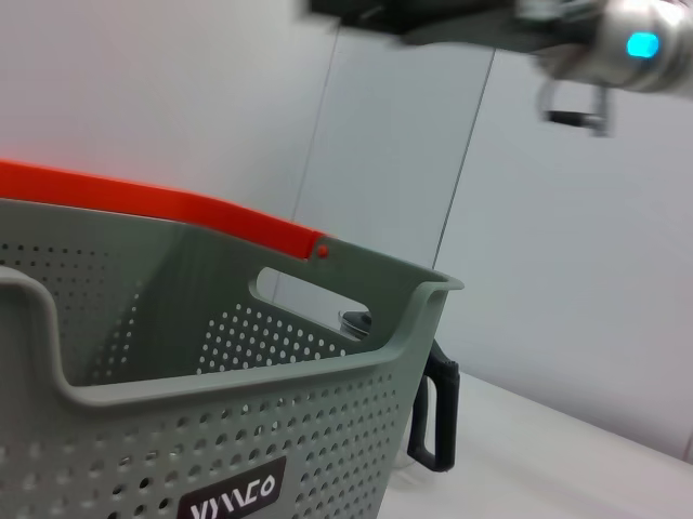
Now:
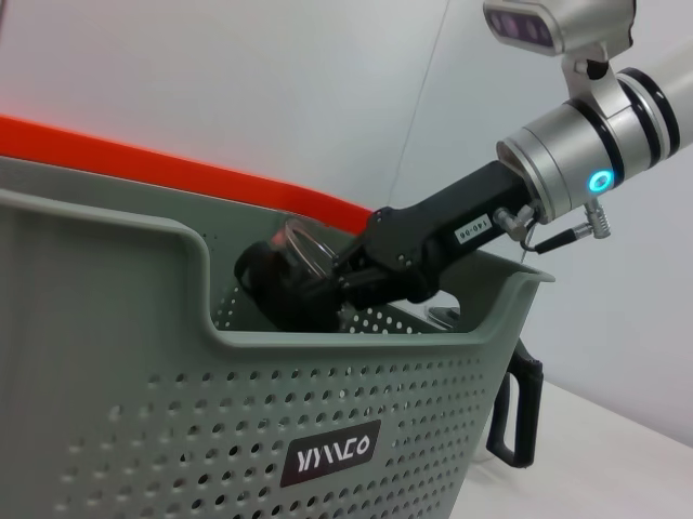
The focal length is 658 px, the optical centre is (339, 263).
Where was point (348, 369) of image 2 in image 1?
[244, 407]
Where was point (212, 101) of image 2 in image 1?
[93, 106]
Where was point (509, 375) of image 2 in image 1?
[426, 378]
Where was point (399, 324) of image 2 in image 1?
[310, 337]
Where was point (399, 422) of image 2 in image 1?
[307, 454]
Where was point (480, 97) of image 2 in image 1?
[385, 94]
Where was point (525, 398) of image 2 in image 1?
[443, 402]
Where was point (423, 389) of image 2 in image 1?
[332, 416]
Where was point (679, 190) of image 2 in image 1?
[581, 180]
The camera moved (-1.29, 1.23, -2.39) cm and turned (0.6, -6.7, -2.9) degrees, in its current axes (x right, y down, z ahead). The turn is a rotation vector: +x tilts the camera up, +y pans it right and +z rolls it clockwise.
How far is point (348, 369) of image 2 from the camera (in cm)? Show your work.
Match in image 1: (244, 407)
Lens distortion: small
Without the rotation = (244, 407) rotated by (-0.6, 6.7, 2.9) degrees = (314, 410)
Parallax in y = 410 - 369 = 41 px
Pixels from centre = 410 - 263 = 147 px
Depth = (focal length * move down - pixels from centre * move ahead) / parallax = (658 * 1.23 - 147 * (-2.39)) / 41 = (809.34 - (-351.33)) / 41 = 1160.67 / 41 = 28.3 cm
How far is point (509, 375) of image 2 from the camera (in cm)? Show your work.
Match in image 1: (426, 378)
Lens distortion: small
Without the rotation = (426, 378) rotated by (-0.6, 6.7, 2.9) degrees = (500, 394)
Parallax in y = 394 - 375 = 19 px
Pixels from centre = 394 - 263 = 131 px
Depth = (focal length * move down - pixels from centre * move ahead) / parallax = (658 * 1.23 - 131 * (-2.39)) / 19 = (809.34 - (-313.09)) / 19 = 1122.43 / 19 = 59.1 cm
